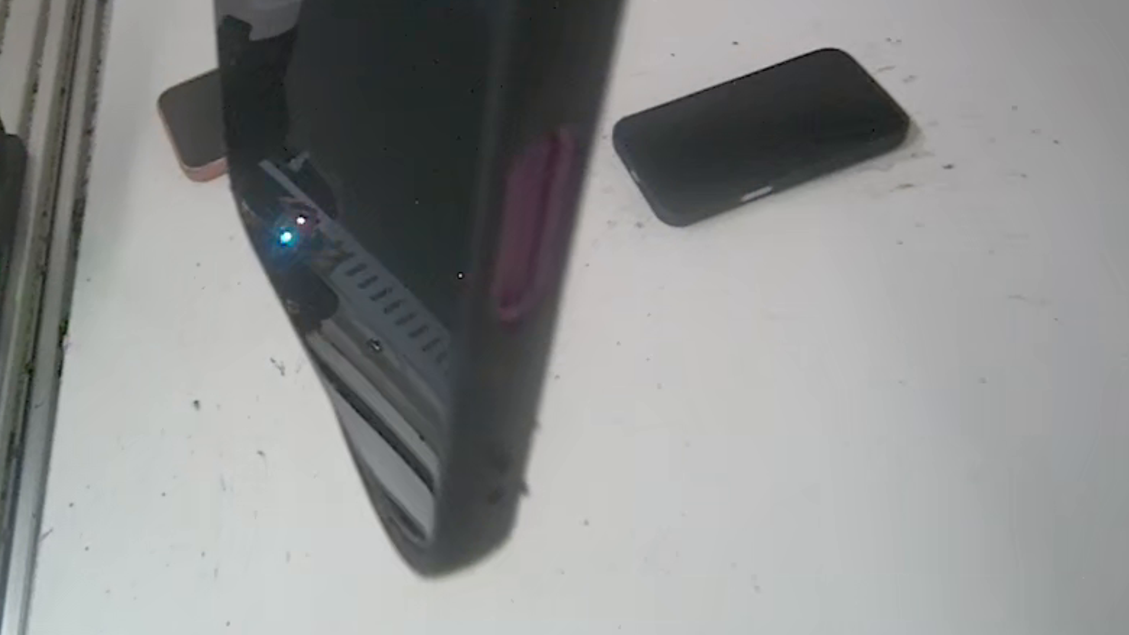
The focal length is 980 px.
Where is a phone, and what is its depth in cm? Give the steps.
Position in the image: (804, 116)
Edge pixels: (634, 178), (883, 88)
Size in pixels = sqrt((883 - 634)^2 + (178 - 88)^2) = 265 px
True size ≈ 15.2 cm
Distance = focal length * true size / size in pixels = 980 * 15.2 / 265 = 56.2 cm
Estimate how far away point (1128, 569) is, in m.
0.39
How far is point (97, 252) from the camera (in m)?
0.54
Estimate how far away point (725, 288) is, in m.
0.49
